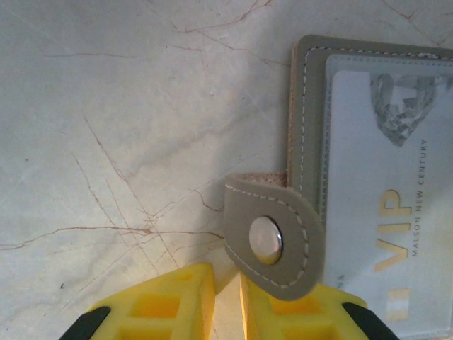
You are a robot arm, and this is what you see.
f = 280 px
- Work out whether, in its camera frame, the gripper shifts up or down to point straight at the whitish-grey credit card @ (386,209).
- up
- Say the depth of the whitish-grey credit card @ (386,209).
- 8.8 cm
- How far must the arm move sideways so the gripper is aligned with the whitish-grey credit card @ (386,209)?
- right 5.2 cm
